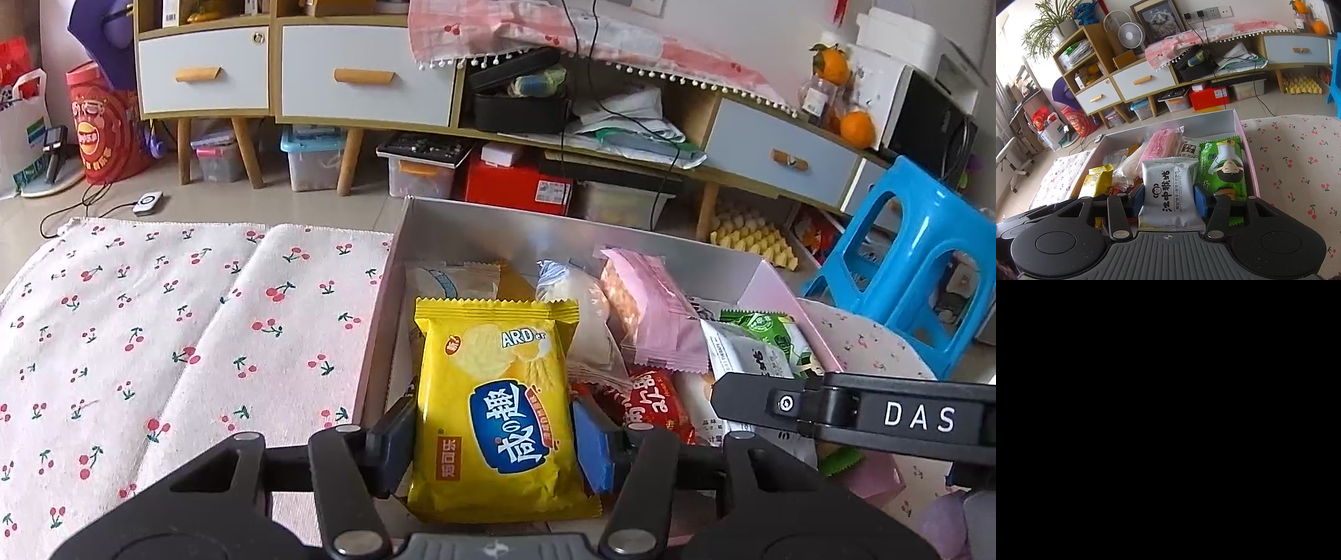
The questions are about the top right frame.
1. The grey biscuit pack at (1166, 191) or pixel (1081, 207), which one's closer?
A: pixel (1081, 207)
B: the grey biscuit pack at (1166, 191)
A
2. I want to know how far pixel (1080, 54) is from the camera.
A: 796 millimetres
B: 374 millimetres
A
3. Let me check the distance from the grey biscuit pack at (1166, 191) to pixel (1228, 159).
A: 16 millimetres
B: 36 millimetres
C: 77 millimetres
C
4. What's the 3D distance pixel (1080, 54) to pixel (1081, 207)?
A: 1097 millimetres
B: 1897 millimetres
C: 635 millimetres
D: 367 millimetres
A
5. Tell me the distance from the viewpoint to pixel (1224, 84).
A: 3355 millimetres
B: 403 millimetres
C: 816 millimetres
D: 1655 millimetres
C
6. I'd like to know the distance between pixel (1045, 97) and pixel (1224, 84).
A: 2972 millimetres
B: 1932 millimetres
B
